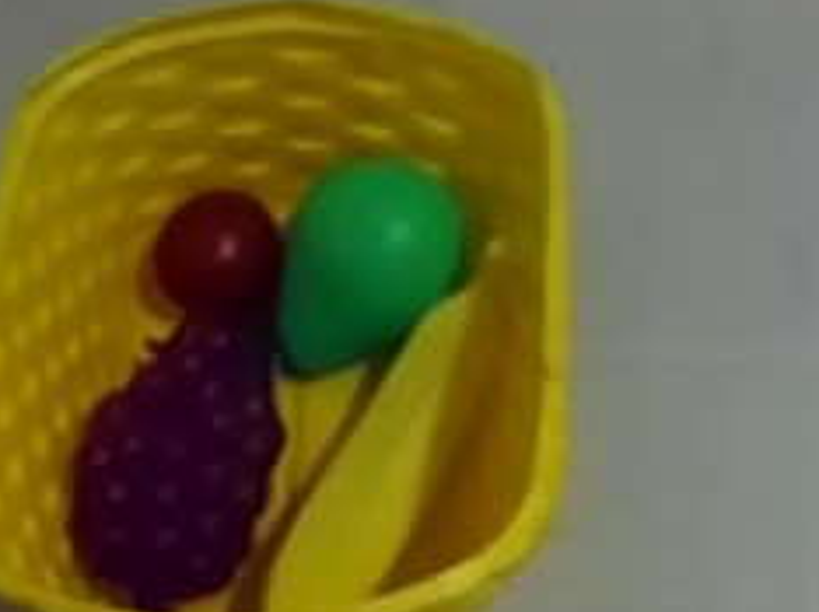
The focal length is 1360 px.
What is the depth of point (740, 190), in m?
0.533
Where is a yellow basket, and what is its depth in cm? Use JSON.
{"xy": [222, 96], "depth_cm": 47.3}
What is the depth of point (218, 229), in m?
0.486
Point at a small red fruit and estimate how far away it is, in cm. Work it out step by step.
Pixel: (222, 243)
Edge pixels: (155, 251), (281, 251)
Apparent size = 281 - 155 = 126 px
Physical size ≈ 4.6 cm
Depth = focal length × physical size / apparent size = 1360 × 4.6 / 126 = 49.7 cm
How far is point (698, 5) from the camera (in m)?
0.575
